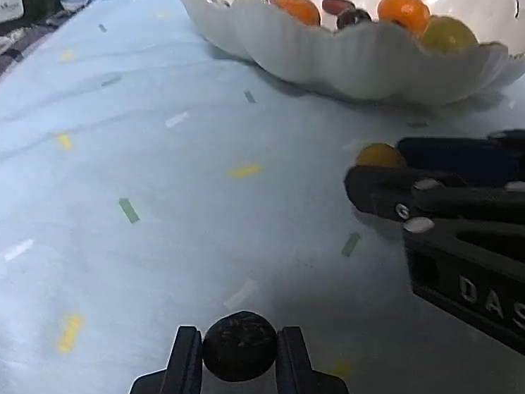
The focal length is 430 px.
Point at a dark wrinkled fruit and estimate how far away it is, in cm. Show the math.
Position in the image: (240, 347)
Edge pixels: (239, 312), (239, 382)
Apparent span = 382 − 312 = 70 px
True span ≈ 2.0 cm
Depth = focal length × true span / apparent span = 430 × 2.0 / 70 = 12.3 cm
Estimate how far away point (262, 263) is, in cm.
17.0
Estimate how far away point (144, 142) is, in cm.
22.0
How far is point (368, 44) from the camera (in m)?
0.187
